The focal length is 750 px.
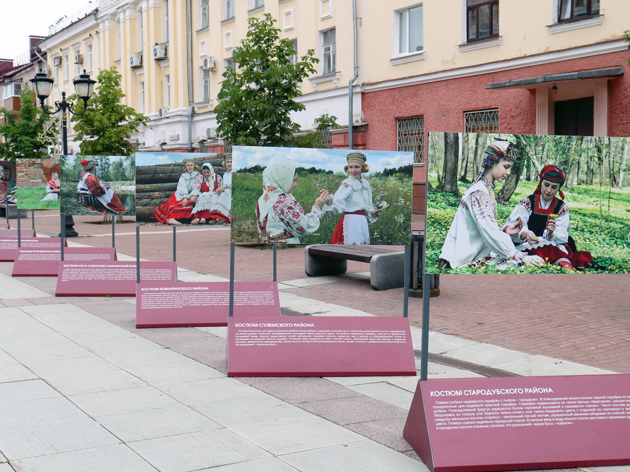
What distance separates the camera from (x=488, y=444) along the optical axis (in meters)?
3.96

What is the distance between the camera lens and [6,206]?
64.0 ft

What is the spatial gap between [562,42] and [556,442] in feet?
52.0

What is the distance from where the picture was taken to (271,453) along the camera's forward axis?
4.17m

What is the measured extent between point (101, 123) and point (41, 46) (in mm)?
30612

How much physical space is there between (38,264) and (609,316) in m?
8.92

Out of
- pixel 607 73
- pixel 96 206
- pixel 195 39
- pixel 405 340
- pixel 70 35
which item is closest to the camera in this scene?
pixel 405 340

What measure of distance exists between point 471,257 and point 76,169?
1058 centimetres

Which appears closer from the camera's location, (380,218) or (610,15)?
(380,218)

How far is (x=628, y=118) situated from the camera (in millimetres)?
16887

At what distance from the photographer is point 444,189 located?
164 inches

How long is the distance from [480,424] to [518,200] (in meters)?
1.29

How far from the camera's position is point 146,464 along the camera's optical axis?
13.1 ft

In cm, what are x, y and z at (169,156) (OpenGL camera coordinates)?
(-176, 96, -915)

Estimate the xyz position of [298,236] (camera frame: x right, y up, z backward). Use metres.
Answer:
(-0.15, -0.01, -6.65)

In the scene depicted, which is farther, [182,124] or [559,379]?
[182,124]

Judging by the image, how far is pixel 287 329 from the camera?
616cm

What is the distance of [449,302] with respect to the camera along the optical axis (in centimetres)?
941

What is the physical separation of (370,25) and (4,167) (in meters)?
11.6

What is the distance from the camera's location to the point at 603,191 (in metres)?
4.45

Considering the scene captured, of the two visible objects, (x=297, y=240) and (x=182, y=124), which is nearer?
(x=297, y=240)

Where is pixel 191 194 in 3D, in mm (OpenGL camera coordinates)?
(-1475, 491, -9001)

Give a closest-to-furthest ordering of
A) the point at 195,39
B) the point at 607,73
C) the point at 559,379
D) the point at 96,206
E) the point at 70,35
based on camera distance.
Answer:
1. the point at 559,379
2. the point at 96,206
3. the point at 607,73
4. the point at 195,39
5. the point at 70,35
